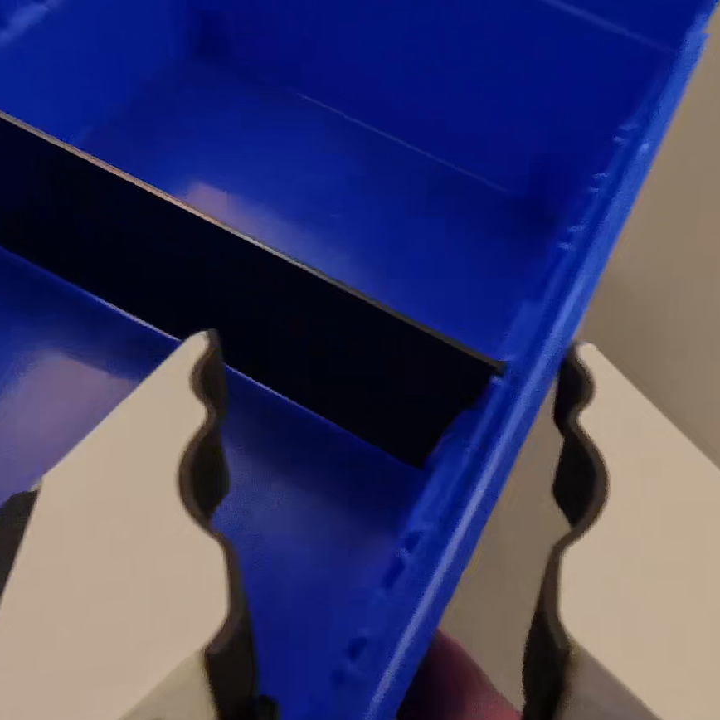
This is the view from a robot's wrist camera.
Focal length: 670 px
camera range to the spot at (x=197, y=21): 0.301 m
depth order the spot at (x=104, y=567) vs the spot at (x=370, y=412) - farther: The spot at (x=370, y=412)
deeper of the black divider located at (x=198, y=246) and the spot at (x=682, y=271): The spot at (x=682, y=271)
distance camera to the spot at (x=21, y=111): 0.247 m
farther object (the spot at (x=311, y=207) | the spot at (x=628, y=63)): The spot at (x=311, y=207)
